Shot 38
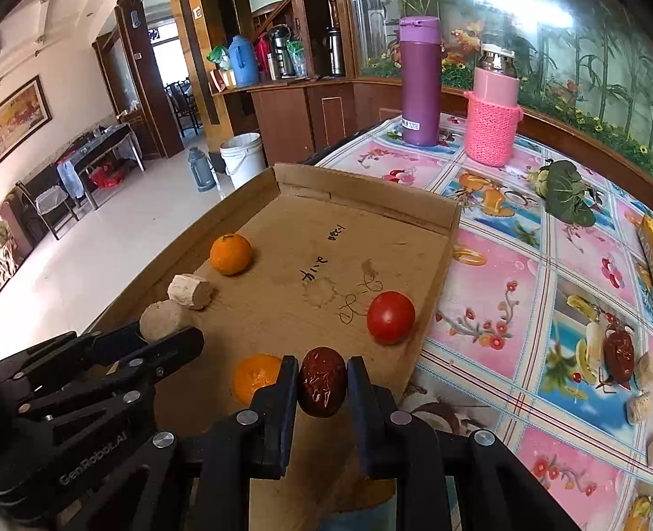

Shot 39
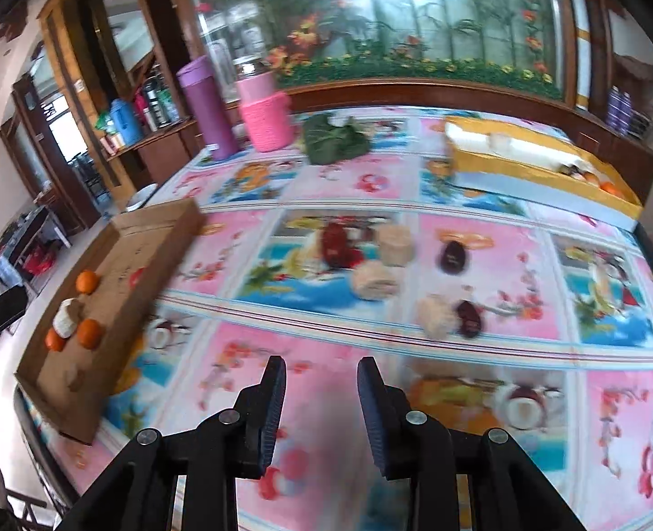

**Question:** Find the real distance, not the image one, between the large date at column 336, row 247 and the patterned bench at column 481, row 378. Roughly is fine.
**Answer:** 6 inches

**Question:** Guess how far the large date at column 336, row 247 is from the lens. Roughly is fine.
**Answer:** 9 inches

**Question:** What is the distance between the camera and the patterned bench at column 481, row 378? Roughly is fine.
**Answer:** 6 inches

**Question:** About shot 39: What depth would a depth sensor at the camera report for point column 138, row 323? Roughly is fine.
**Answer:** 9 inches

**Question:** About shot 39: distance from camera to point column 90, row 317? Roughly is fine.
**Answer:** 10 inches

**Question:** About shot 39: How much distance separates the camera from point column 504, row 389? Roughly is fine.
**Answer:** 5 inches

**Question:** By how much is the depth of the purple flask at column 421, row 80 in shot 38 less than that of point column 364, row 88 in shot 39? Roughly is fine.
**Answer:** 28 inches

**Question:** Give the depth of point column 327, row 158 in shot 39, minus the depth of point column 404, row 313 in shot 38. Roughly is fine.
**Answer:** 9 inches

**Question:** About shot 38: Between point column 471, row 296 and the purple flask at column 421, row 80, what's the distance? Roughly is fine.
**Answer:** 13 inches

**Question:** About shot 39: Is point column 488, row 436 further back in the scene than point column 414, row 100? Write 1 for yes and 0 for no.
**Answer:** 0

